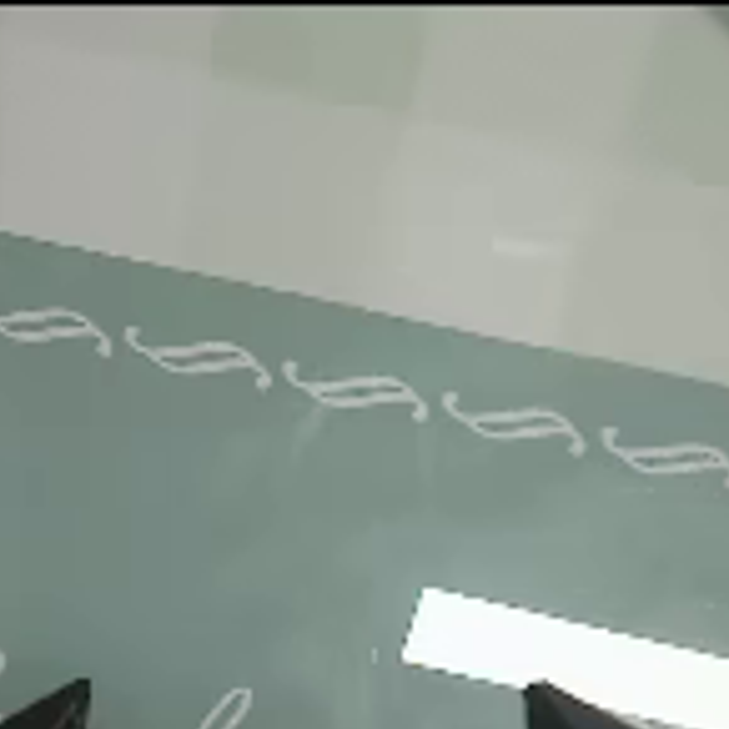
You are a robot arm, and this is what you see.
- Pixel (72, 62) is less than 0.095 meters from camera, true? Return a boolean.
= false
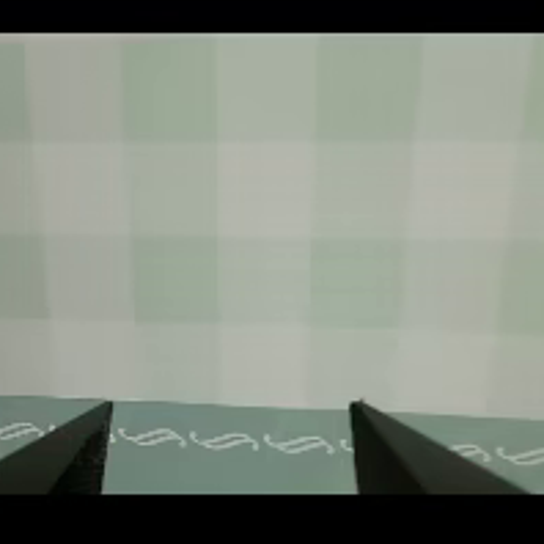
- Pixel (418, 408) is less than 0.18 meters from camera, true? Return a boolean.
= false
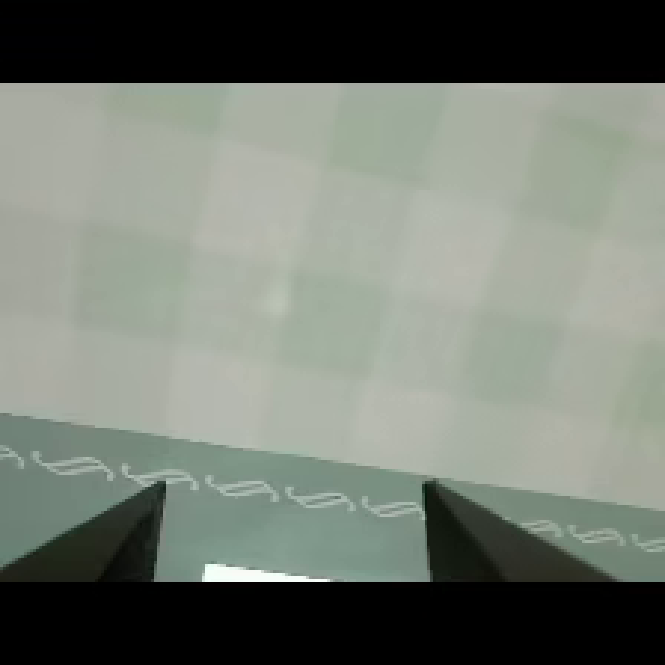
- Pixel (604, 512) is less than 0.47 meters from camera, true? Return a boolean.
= true
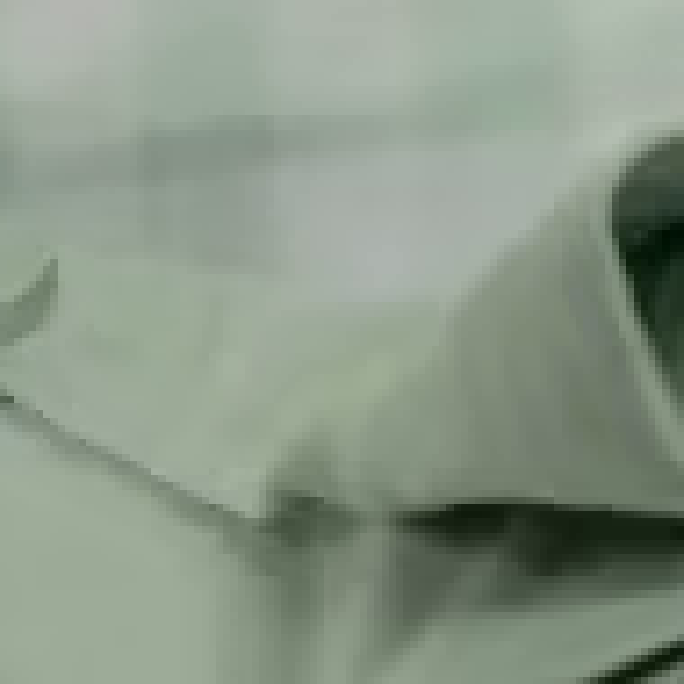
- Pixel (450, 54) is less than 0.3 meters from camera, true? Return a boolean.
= false
